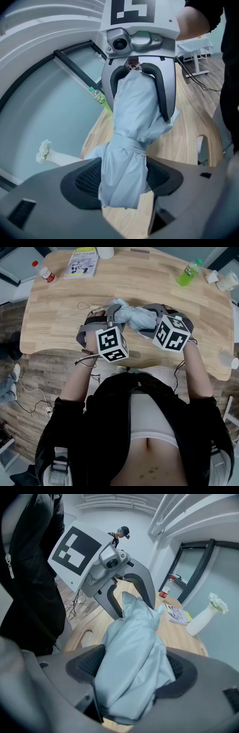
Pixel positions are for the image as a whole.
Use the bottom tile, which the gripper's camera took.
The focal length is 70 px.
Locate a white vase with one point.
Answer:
[204,617]

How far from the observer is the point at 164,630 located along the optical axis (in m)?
0.298

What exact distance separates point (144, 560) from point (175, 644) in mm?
2410

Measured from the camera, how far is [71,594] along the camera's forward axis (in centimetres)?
147.3

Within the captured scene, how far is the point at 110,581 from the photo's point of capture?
0.399 feet

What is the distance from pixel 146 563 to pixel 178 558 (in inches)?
42.00

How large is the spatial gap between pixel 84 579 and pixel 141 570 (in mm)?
98

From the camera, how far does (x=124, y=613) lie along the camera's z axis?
116 millimetres

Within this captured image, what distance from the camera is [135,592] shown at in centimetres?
52.1

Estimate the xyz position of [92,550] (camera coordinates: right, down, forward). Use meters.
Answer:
(-0.040, -0.086, 0.075)

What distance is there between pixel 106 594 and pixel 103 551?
0.237 feet

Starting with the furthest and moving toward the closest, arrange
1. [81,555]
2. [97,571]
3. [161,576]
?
[161,576] → [97,571] → [81,555]

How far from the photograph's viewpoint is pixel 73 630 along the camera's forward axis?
0.781ft

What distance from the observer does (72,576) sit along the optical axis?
0.088 meters

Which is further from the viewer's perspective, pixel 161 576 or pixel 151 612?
pixel 161 576

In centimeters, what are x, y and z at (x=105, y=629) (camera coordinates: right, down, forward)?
(-5.6, 6.4, 26.7)

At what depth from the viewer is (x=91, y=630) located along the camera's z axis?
0.255m

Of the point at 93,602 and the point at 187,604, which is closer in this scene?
the point at 187,604
